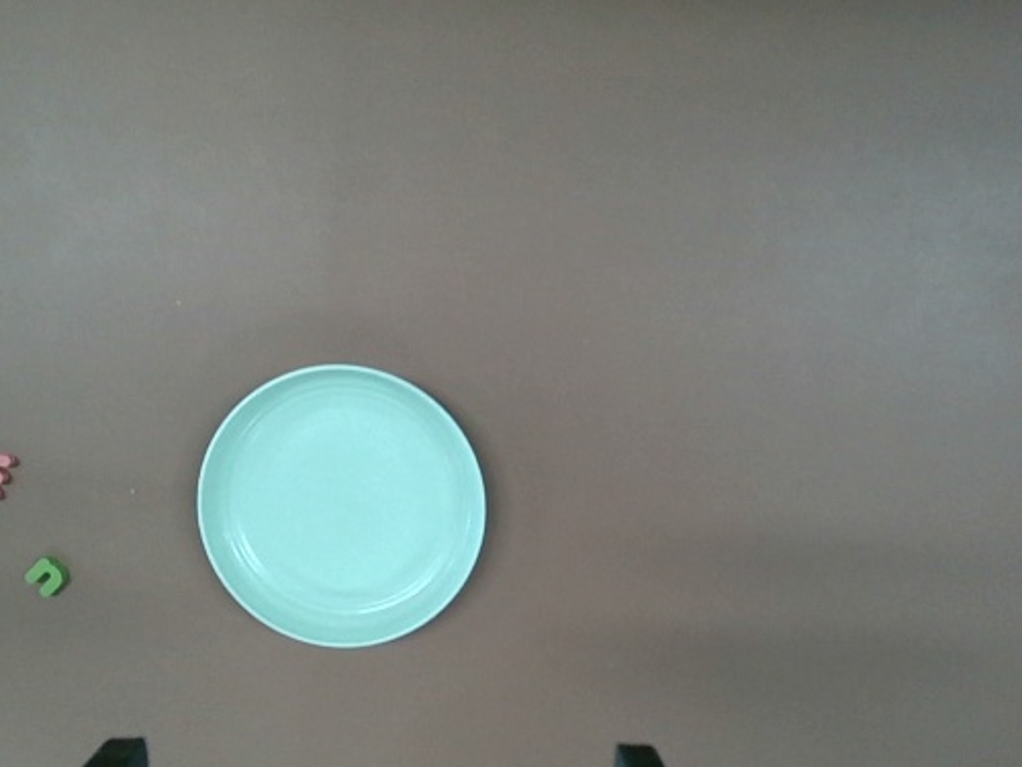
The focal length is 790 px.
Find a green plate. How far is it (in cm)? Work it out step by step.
Position in the image: (344, 506)
Endpoints: (197, 506), (487, 506)
Apparent size = 487 - 197 = 290 px
Actual size ~ 20.0 cm
Distance = focal length * actual size / apparent size = 790 * 20.0 / 290 = 54.5 cm
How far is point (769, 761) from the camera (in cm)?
58.7
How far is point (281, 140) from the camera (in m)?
0.526
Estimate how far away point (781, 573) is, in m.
0.563
